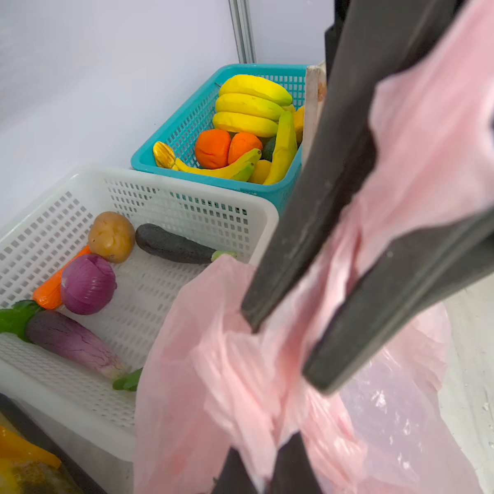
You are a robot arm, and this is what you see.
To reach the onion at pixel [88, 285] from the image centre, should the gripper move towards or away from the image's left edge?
towards
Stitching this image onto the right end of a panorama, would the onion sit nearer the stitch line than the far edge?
yes
